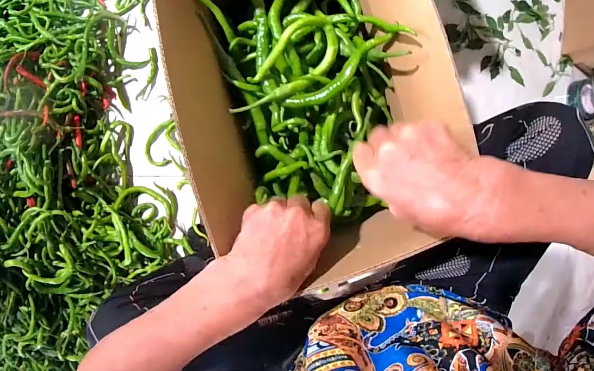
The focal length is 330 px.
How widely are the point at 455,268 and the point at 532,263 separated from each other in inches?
4.75

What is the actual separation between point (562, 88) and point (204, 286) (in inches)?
36.10

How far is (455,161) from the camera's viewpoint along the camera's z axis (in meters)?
0.218

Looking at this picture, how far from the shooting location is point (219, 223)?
0.297m

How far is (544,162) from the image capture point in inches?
11.14

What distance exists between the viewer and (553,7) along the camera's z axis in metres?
0.607

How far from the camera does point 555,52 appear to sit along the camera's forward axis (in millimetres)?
626

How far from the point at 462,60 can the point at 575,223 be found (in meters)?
0.580

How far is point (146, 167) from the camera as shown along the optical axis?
27.96 inches

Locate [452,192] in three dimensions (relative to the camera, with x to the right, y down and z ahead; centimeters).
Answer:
(10.8, 0.6, 21.4)

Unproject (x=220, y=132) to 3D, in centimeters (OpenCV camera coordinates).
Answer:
(-7.6, -5.1, 32.0)

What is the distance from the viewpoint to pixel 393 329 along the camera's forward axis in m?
0.329

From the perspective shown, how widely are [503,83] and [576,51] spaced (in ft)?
0.952

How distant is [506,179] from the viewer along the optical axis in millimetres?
206

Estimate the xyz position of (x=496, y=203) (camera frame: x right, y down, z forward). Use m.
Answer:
(0.138, 0.015, 0.203)

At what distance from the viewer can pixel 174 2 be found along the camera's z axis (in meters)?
0.282

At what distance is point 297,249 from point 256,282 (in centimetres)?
4.5

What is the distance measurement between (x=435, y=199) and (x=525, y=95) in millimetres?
670
